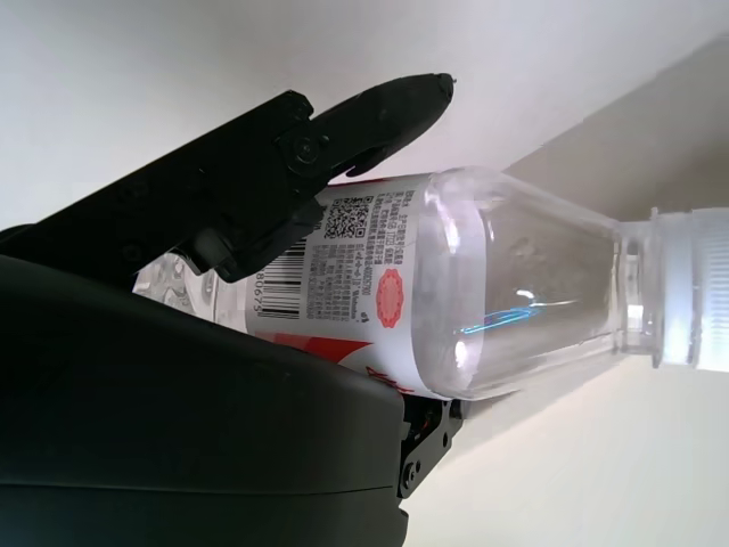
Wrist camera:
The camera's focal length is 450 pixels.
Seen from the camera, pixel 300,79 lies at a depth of 28.1 cm.
